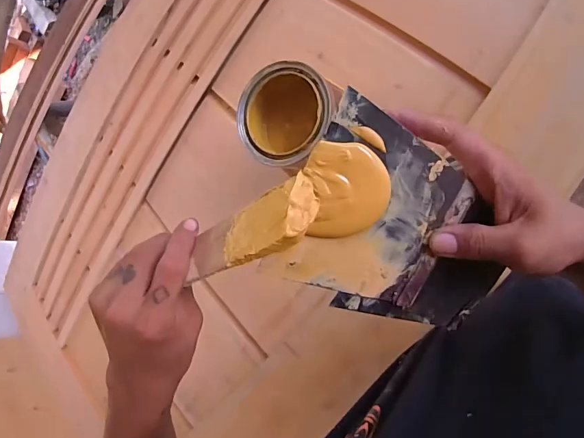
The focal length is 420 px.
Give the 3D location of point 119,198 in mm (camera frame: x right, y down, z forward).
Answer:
(-304, -31, 704)

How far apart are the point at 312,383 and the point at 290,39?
45.6cm

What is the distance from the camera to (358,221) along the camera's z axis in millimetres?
231

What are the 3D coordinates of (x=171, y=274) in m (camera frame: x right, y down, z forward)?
(-0.072, 0.034, 0.248)

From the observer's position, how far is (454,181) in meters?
0.232

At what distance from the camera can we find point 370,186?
22.5 centimetres

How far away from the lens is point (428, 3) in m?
0.449

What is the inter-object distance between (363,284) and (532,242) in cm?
10.4

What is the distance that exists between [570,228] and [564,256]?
0.055ft

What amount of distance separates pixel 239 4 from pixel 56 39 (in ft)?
2.021

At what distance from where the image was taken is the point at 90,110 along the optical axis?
752 mm

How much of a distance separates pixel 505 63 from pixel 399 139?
0.286 meters

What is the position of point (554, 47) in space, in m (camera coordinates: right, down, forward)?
(0.287, -0.173, 0.362)

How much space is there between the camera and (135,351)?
0.253 metres

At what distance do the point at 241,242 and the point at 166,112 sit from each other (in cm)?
48.9

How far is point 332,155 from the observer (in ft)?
0.718

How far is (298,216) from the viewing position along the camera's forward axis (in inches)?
8.15

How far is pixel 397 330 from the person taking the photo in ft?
1.520
